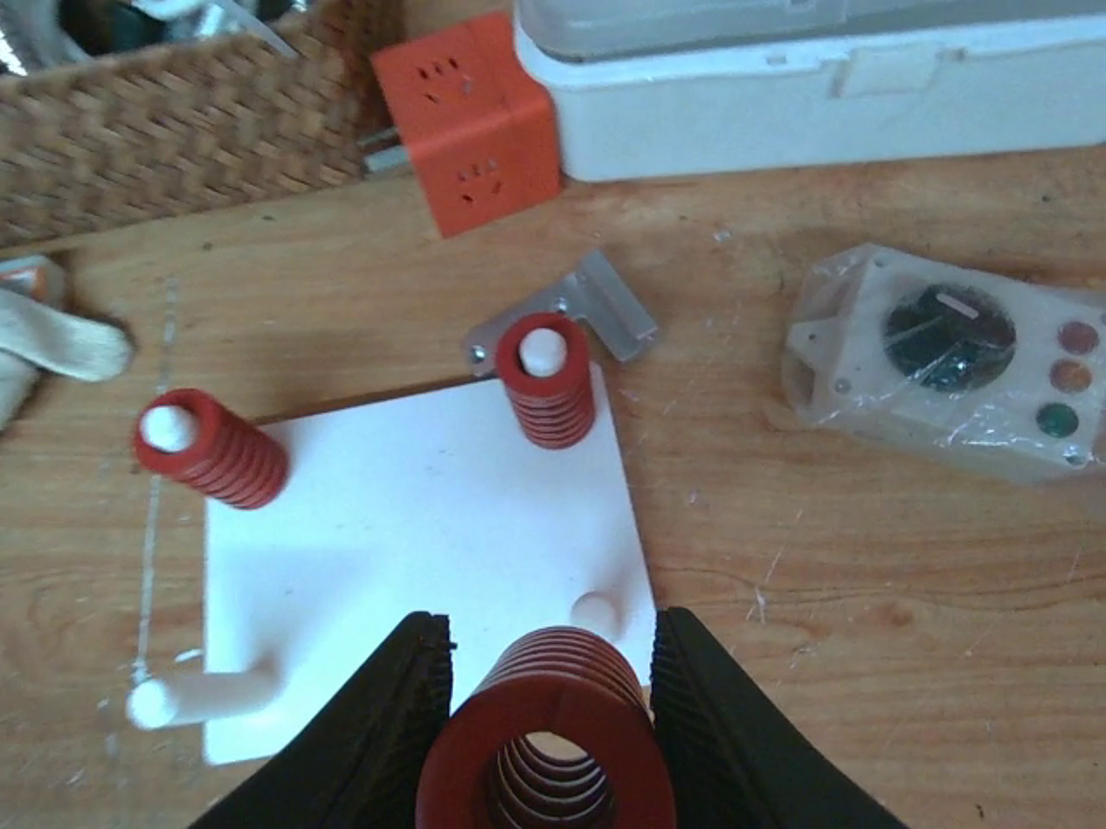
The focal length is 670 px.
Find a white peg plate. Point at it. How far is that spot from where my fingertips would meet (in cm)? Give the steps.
Where the fingertips would meet: pixel (553, 642), depth ≈ 9.6 cm
White peg plate: pixel (415, 518), depth ≈ 24.7 cm
Forward = object depth − fingertip depth = 24.7 − 9.6 = 15.1 cm
Right of the fingertips ≈ -4.9 cm
Down from the fingertips ≈ 0.7 cm
Straight-line distance = √(forward² + right² + down²) = √(15.1² + (-4.9)² + 0.7²) = 15.9 cm
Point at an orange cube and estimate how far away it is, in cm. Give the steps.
Pixel: (464, 118)
Opposite edges: (407, 148), (547, 93)
Apparent size = √((547 − 407)² + (148 − 93)²) = 150 px
True size ≈ 5.8 cm
Depth = focal length × true size ÷ apparent size = 670 × 5.8 ÷ 150 = 25.9 cm
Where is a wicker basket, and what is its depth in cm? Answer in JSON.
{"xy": [173, 132], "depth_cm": 27.0}
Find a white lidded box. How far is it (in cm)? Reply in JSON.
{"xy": [813, 69], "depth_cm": 24.2}
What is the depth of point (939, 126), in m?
0.276
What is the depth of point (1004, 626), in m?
0.230
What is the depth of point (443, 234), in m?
0.305
